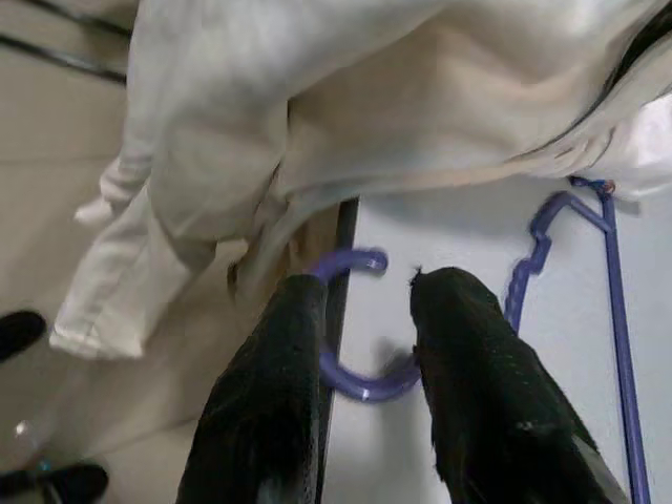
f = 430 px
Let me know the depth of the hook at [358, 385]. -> 124 mm
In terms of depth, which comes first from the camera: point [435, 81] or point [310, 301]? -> Point [310, 301]
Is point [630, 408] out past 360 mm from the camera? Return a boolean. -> False
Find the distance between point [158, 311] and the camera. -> 287 mm
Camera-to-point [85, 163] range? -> 885 mm
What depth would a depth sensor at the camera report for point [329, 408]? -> 122 mm
